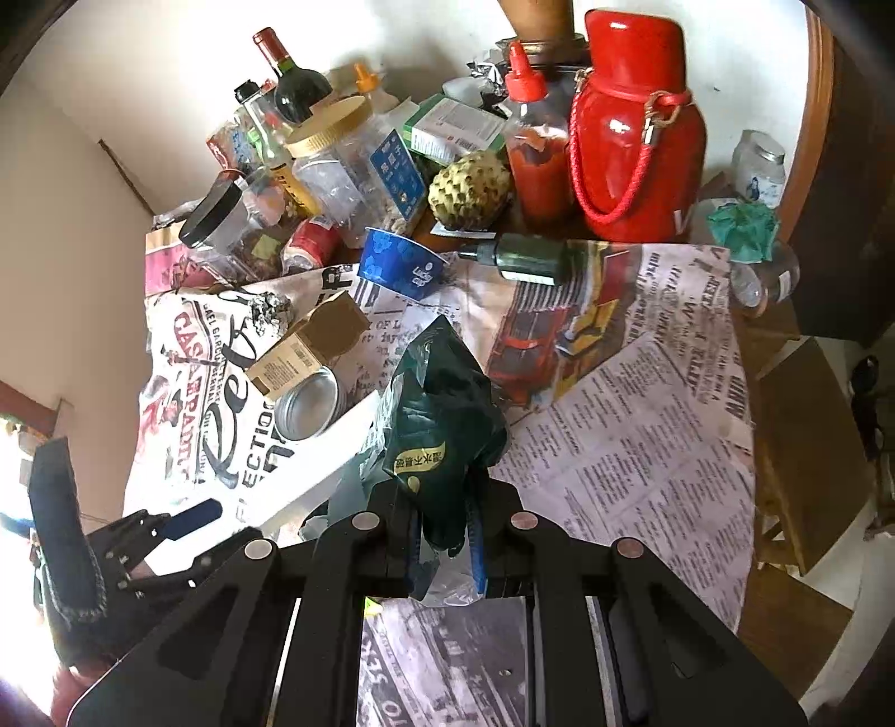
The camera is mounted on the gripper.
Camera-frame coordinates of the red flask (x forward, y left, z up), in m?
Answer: (0.147, -0.148, 0.127)
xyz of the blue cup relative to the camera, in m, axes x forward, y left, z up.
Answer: (0.255, 0.031, 0.082)
